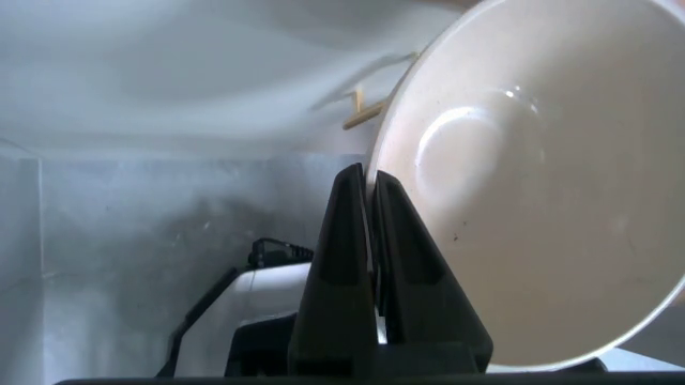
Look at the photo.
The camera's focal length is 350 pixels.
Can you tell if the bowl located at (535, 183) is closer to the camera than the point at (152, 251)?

Yes

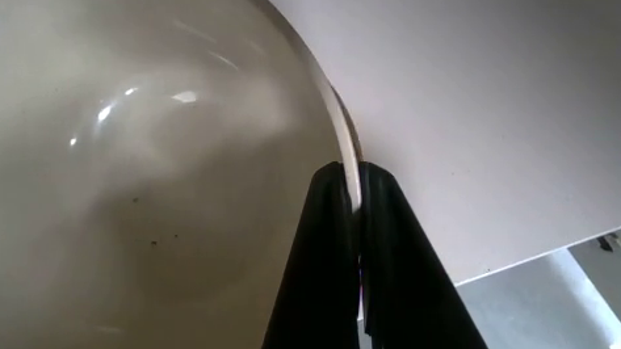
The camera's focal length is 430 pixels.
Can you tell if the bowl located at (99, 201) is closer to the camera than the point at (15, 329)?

No

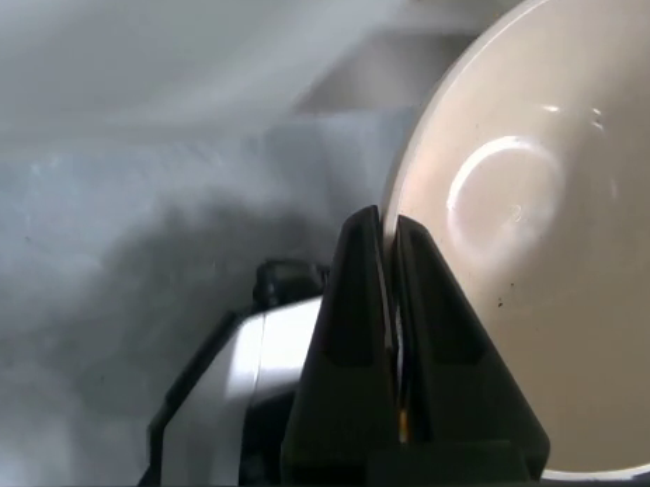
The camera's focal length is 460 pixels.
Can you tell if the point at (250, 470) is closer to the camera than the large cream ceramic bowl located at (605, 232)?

No

